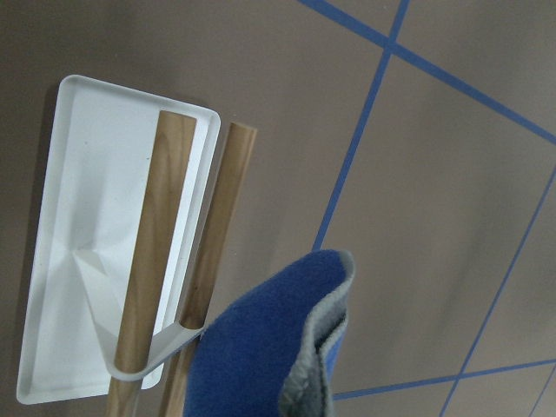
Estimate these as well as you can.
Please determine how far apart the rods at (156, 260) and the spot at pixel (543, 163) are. 587 mm.
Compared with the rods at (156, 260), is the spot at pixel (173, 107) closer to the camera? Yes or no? No.
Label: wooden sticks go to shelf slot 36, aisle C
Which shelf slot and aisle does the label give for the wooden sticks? The label says they go to shelf slot 36 in aisle C.
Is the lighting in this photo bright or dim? The lighting is fairly dim.
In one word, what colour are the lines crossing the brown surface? Blue
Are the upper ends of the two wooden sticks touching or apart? Slightly apart
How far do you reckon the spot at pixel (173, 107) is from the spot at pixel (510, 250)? 546 mm.
